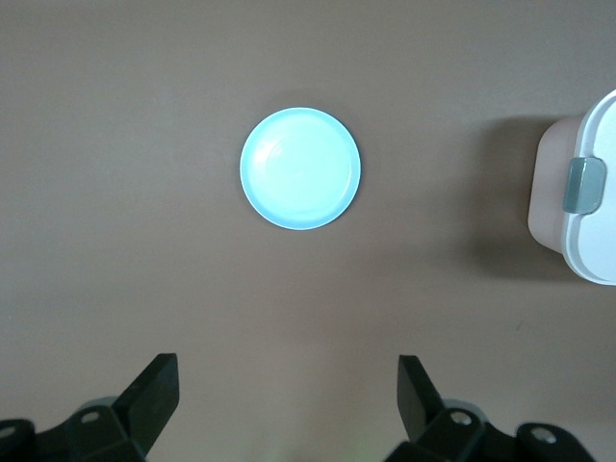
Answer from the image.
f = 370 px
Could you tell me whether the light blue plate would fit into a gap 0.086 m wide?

Nope.

